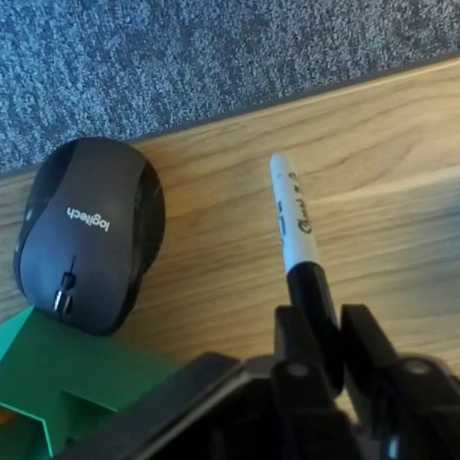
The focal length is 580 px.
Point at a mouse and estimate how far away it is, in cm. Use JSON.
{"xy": [93, 228], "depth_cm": 27.2}
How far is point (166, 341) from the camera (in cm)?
33.6
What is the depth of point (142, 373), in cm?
31.6
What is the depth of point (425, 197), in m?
0.300
